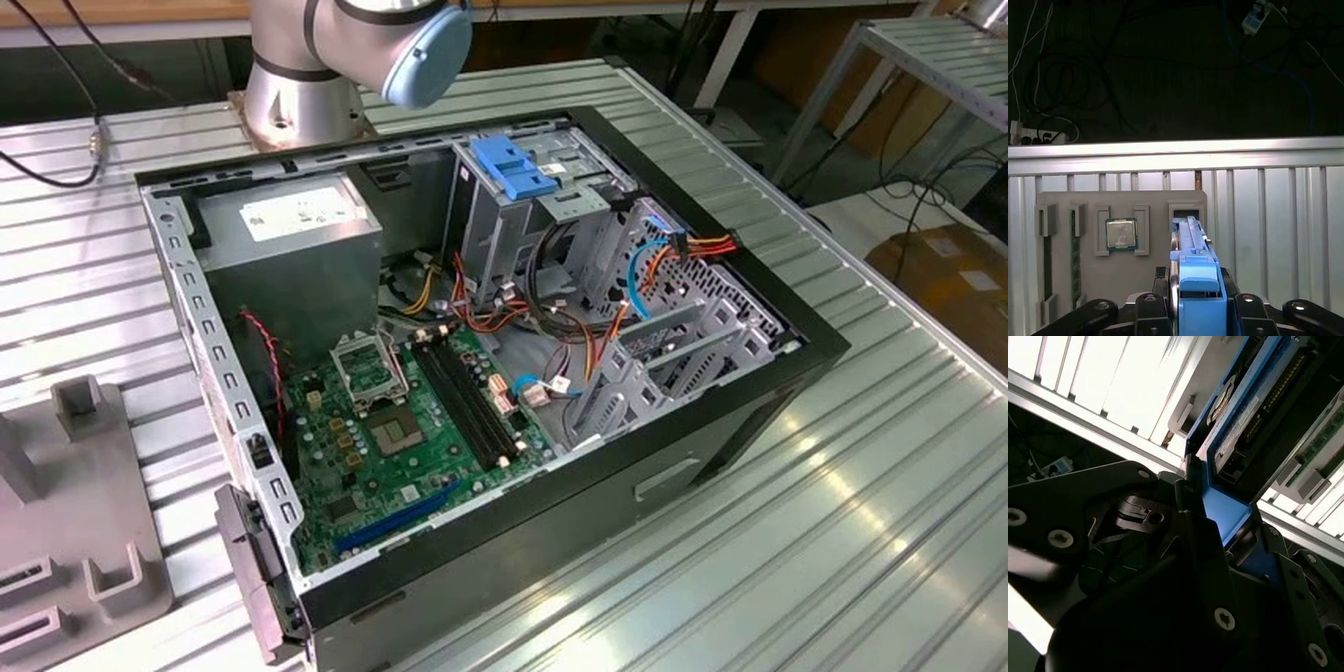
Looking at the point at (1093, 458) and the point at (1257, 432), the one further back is the point at (1093, 458).
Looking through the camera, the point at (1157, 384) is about 30.4 cm away.
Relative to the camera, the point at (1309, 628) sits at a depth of 7.5 cm.
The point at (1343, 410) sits 27.9 cm from the camera.
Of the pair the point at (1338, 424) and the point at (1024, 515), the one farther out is the point at (1338, 424).
